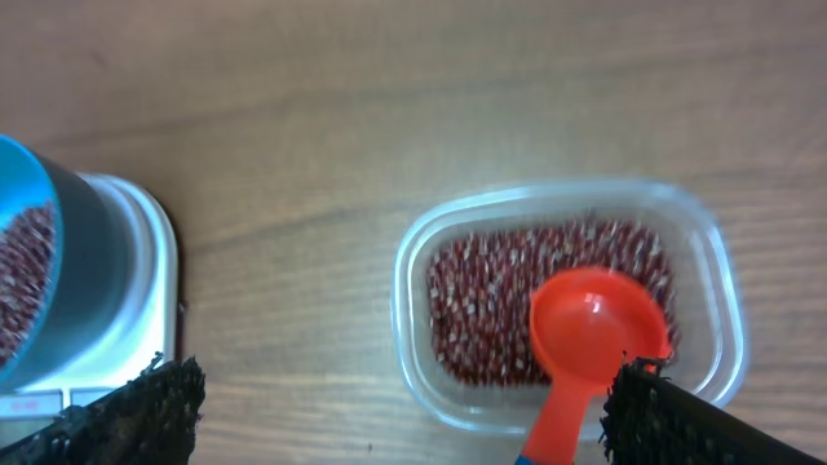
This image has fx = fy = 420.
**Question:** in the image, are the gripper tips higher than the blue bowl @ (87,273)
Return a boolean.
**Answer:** False

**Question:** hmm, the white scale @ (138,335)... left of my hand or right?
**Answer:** Left

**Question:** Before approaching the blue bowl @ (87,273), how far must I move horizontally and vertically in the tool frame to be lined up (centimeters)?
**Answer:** 18.9 cm left; 5.2 cm down

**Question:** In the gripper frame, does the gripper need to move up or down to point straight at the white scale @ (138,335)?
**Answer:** Down

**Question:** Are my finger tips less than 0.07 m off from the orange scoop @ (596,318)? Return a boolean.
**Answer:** False

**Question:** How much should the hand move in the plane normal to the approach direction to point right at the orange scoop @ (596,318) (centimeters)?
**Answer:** 10.1 cm right; 6.7 cm down

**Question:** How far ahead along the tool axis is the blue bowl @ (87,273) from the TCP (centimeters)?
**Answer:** 13.7 cm

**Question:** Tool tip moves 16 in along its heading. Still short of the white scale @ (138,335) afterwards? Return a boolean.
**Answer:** False

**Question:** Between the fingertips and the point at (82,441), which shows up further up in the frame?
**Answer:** The fingertips

